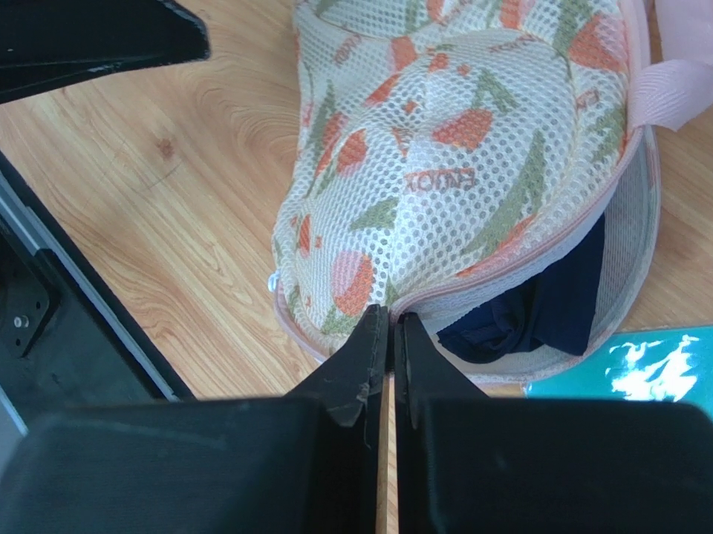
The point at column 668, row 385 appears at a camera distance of 0.207 m.
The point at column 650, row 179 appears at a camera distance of 0.193 m.
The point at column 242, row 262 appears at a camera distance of 0.323 m.
